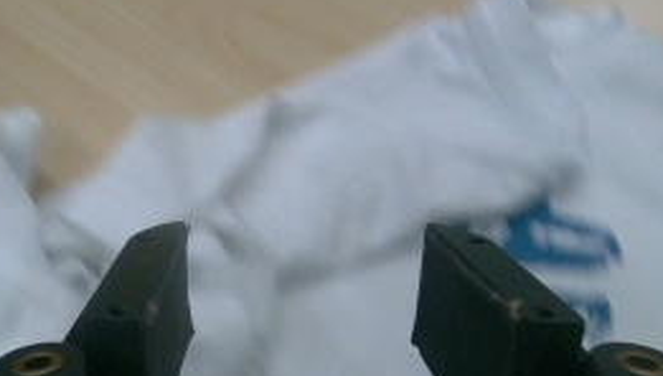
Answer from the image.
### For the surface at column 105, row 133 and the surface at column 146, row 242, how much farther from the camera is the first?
11.4 cm

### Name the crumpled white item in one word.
Cloth

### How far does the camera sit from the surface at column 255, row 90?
22.3 cm

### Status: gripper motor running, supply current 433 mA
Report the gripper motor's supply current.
The gripper motor's supply current is 433 mA.

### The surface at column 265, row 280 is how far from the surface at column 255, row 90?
8.6 cm

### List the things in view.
White cloth, wooden surface, two dark gripper fingers

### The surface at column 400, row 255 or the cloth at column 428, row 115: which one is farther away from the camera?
the cloth at column 428, row 115

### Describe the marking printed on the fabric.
There is a blue printed design on the white fabric.

